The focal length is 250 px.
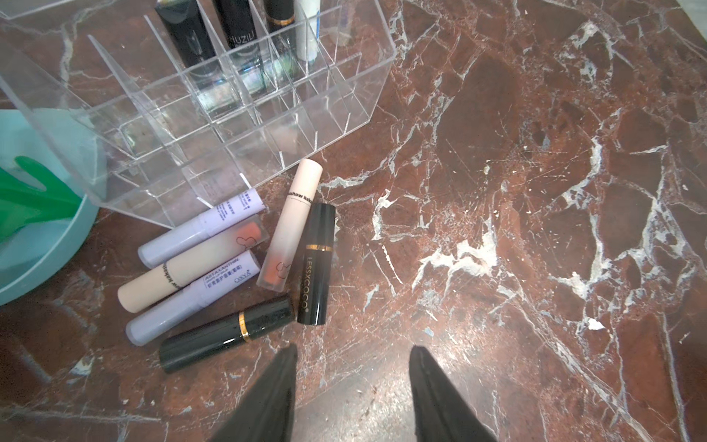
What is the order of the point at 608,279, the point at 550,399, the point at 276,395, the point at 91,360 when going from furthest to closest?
the point at 608,279 → the point at 550,399 → the point at 91,360 → the point at 276,395

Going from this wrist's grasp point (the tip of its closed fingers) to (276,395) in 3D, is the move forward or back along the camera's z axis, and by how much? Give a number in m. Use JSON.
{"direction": "back", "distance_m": 0.023}

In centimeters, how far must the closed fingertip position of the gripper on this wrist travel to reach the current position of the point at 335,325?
9.2

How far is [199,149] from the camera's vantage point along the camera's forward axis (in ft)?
0.618

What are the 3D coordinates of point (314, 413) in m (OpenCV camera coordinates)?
(-0.026, 0.125, 0.171)

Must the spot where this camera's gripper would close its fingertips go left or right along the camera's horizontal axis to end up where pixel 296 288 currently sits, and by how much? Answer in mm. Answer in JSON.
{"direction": "left", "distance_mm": 41}

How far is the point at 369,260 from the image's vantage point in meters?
0.197

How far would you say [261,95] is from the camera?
203 millimetres

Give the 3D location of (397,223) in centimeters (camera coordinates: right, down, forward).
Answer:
(3.8, 0.3, 20.7)

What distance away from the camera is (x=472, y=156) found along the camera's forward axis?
233 mm

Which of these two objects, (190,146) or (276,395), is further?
(190,146)

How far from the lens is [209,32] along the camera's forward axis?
144 mm

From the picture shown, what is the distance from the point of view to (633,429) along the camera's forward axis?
0.208 m

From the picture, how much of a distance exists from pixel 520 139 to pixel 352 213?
0.616 ft

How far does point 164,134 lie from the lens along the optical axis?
0.186m

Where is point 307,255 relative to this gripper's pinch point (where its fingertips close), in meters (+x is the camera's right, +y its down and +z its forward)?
(-0.031, -0.027, 0.079)

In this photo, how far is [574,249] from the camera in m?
0.233

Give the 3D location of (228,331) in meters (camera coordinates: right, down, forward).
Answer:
(-0.077, 0.065, 0.154)

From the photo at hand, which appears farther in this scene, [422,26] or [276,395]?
[422,26]

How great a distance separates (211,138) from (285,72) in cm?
8.0

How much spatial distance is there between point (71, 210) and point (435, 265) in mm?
258

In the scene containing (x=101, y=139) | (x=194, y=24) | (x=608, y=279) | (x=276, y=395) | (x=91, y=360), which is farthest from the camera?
(x=608, y=279)

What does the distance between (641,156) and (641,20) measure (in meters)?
0.187

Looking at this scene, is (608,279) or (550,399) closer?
(550,399)

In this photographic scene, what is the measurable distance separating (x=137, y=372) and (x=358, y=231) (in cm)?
17.0

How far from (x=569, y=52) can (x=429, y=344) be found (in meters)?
0.341

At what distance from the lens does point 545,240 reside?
22.9cm
